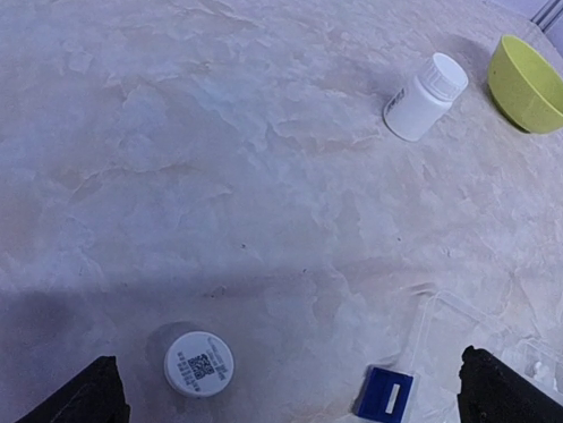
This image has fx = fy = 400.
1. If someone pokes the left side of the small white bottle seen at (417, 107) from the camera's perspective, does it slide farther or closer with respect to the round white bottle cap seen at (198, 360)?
Farther
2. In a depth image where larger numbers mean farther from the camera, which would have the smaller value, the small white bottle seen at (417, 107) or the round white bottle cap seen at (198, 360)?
The round white bottle cap
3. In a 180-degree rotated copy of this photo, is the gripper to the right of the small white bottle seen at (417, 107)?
Yes
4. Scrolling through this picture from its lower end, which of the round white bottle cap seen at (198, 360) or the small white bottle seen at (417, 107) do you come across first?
The round white bottle cap
